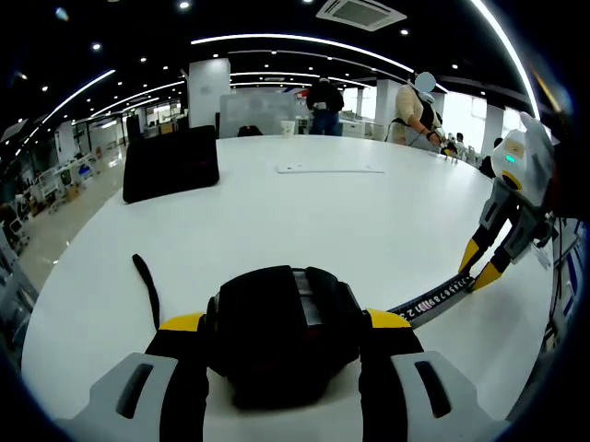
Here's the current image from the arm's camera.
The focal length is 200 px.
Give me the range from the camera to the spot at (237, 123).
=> 0.971 metres.
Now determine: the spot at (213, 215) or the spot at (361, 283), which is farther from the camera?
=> The spot at (213, 215).
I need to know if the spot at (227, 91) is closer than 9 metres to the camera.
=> Yep.
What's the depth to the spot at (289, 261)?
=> 0.209 metres.
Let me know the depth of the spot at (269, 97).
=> 0.956 metres.
